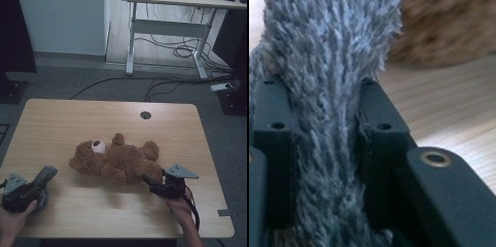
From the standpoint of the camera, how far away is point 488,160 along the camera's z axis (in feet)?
0.726

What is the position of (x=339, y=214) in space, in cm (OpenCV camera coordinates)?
(-0.8, 2.1, 8.4)

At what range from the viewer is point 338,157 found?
8.8 cm

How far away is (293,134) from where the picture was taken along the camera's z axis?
0.280 feet

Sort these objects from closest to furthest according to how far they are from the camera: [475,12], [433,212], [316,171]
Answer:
1. [433,212]
2. [316,171]
3. [475,12]

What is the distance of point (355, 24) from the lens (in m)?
0.102

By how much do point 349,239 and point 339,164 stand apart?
17mm

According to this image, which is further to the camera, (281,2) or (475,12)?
(475,12)

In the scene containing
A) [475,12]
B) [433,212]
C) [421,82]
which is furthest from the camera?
[421,82]

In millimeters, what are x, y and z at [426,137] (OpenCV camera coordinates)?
(29, 8, 219)

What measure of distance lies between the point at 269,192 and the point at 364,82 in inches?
1.67

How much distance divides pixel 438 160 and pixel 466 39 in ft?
0.490

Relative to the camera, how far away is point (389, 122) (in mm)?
88

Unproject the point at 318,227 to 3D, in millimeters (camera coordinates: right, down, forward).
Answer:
(-12, 24, 83)

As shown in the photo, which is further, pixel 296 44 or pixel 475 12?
pixel 475 12

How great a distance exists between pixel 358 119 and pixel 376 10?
3.6 centimetres

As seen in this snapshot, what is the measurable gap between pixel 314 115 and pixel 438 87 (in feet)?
0.559

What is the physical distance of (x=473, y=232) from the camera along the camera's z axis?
61 millimetres

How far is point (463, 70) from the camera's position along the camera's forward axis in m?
0.269

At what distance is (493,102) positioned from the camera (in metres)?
0.256

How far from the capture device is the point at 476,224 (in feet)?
0.206

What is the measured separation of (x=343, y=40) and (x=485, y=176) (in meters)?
0.143

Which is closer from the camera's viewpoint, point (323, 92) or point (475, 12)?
point (323, 92)
